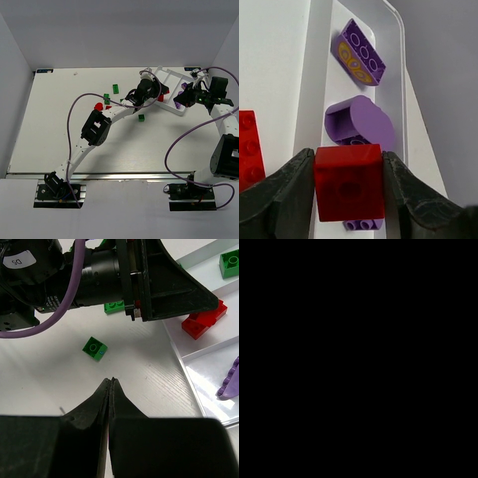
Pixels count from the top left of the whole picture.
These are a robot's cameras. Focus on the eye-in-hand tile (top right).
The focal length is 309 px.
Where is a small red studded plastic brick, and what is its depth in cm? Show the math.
Pixel: (349, 187)
Edges: (347, 144), (350, 221)
Apparent size = sqrt((350 - 347)^2 + (221 - 144)^2) = 77 px
Actual size: about 3.5 cm
Distance = focal length * actual size / apparent size = 309 * 3.5 / 77 = 14.0 cm
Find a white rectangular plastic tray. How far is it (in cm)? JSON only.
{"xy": [320, 49], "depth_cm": 25.8}
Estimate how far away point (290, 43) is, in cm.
26.1
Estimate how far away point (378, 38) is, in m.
0.365
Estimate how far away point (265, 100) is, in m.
0.227
